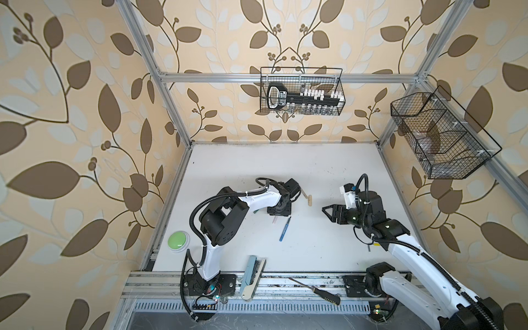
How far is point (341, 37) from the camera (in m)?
0.822
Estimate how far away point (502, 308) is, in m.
0.392
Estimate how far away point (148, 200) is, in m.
0.893
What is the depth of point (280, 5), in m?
0.738
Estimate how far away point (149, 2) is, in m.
0.738
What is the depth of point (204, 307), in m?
0.736
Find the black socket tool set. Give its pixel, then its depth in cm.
(307, 101), 85.8 cm
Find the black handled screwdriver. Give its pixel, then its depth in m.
(334, 299), 0.703 m
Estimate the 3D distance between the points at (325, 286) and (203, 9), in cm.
112.9
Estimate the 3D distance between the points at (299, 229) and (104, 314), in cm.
73.4
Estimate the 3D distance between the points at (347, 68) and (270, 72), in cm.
34.6
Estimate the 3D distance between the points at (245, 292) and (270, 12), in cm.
101.8
